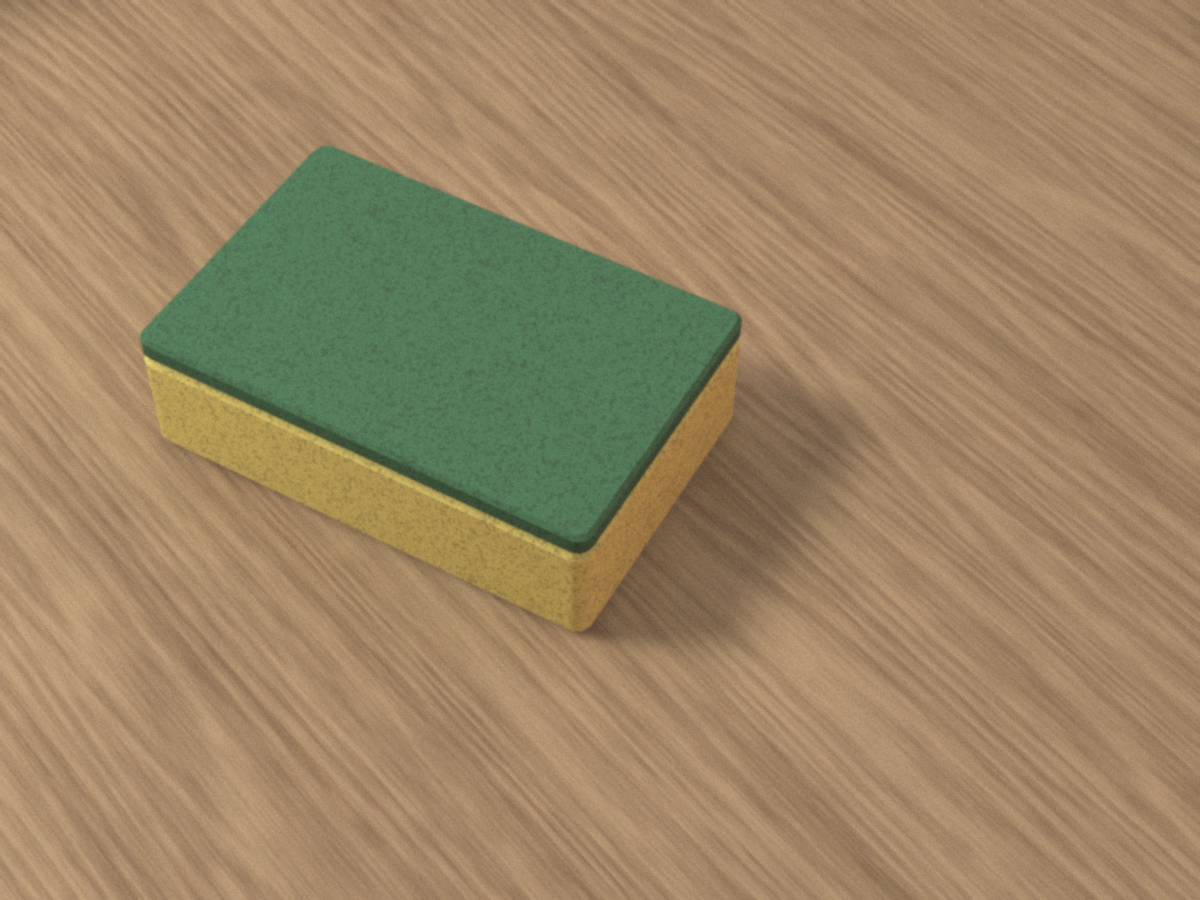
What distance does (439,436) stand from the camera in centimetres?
43.8

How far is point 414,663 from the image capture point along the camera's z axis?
0.443 meters

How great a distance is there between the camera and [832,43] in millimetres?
575

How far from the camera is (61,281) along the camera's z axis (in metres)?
0.513

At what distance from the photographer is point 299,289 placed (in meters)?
0.464

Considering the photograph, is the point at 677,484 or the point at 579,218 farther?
the point at 579,218

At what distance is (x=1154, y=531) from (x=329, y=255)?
0.650ft

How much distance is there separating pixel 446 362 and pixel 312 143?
0.121 m

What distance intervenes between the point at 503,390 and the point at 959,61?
0.198m

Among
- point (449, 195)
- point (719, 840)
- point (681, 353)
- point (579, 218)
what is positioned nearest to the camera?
point (719, 840)

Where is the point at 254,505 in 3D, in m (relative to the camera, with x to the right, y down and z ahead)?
(-0.079, 0.013, 0.470)

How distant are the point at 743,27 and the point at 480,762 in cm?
24.6

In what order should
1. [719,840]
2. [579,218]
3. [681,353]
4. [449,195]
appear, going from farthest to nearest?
[579,218]
[449,195]
[681,353]
[719,840]

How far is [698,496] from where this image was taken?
47.3 cm

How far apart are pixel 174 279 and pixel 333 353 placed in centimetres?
8.1

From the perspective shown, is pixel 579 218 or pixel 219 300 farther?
pixel 579 218

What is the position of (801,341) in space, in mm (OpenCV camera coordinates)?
(49, -26, 504)

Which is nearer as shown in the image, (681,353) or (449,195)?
(681,353)

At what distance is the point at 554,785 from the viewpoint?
1.394ft

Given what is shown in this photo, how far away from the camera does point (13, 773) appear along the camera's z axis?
0.425 metres

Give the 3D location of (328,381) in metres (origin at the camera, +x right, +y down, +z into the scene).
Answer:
(-0.059, -0.015, 0.447)

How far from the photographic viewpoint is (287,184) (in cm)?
48.5

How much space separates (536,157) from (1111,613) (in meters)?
0.194
